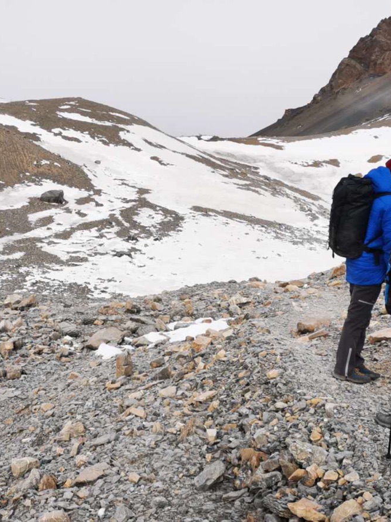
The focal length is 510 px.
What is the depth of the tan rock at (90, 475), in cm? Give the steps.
Edge pixels: (74, 481), (110, 466)
Actual size ≈ 37.9 cm
Size in the image = √((110 - 74)² + (481 - 466)²) = 39 px
Depth = focal length × actual size / size in the image = 510 × 37.9 / 39 = 495.6 cm
